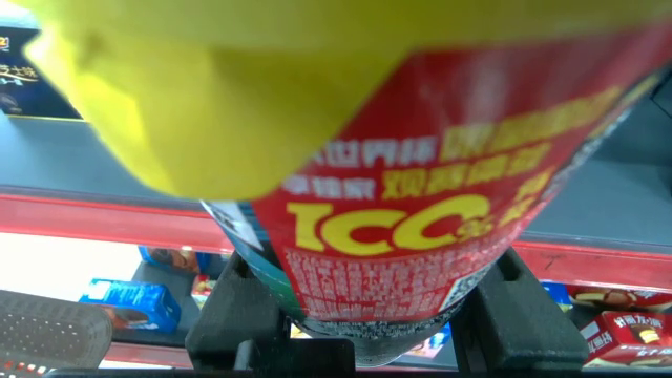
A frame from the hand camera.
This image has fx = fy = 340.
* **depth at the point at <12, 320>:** 281 millimetres.
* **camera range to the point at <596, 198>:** 373 millimetres.
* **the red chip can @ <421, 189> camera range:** 37 millimetres.
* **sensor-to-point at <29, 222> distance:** 319 millimetres.
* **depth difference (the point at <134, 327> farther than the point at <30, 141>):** 227 millimetres.
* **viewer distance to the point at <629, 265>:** 335 millimetres.
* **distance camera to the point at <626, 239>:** 337 millimetres.
